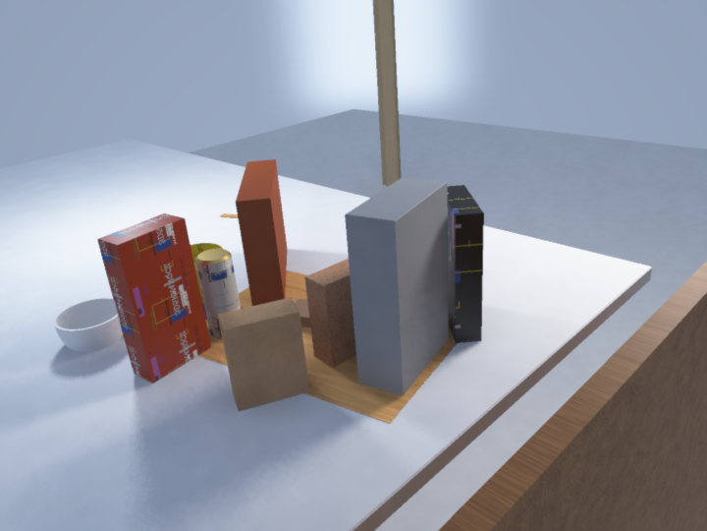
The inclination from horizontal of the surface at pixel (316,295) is 90 deg.
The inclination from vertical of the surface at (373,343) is 0 deg.
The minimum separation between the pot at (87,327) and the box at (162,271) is 9 cm.
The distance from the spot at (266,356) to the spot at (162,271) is 19 cm.
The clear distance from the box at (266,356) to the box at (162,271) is 11 cm.
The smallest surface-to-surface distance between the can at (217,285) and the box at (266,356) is 14 cm.
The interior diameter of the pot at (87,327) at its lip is 10 cm.
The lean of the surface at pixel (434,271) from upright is 0 deg.
